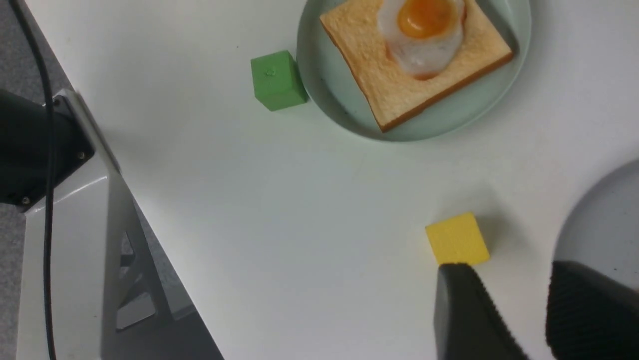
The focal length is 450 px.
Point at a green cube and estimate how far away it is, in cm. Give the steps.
Position in the image: (280, 93)
Opposite edges: (269, 54), (284, 107)
Apparent size = √((284 - 269)² + (107 - 54)²) = 55 px
Physical size ≈ 4.6 cm
Depth = focal length · physical size / apparent size = 450 · 4.6 / 55 = 37.6 cm
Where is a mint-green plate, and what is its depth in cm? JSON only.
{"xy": [336, 94], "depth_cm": 39.1}
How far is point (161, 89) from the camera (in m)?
0.448
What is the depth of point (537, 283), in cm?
32.6
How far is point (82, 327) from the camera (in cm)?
49.5
